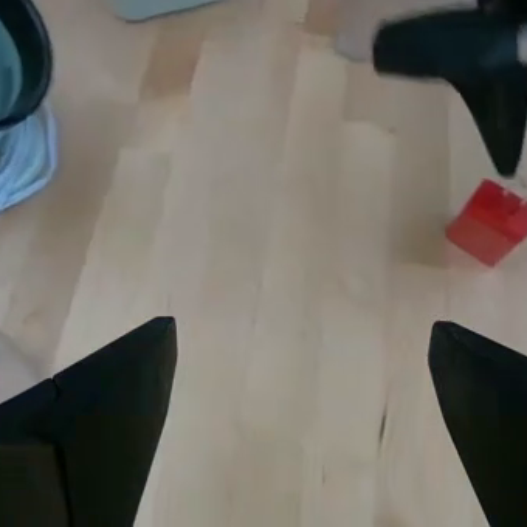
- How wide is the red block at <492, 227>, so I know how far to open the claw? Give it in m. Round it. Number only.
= 0.04
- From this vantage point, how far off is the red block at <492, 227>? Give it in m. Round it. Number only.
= 0.35
